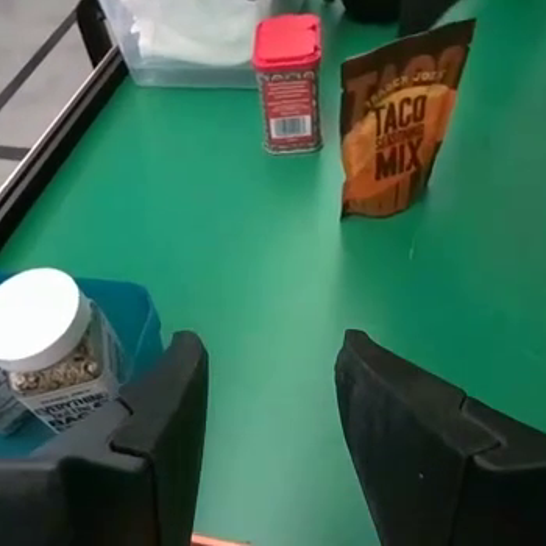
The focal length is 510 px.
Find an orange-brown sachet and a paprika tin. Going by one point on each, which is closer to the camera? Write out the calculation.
Orange-brown sachet: pixel (400, 80), depth ≈ 27.8 cm
Paprika tin: pixel (289, 44), depth ≈ 36.4 cm
Comparison: 27.8 < 36.4
Closer to the camera: orange-brown sachet
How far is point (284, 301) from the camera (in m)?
0.33
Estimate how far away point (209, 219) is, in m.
0.39
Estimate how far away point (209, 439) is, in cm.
28.2
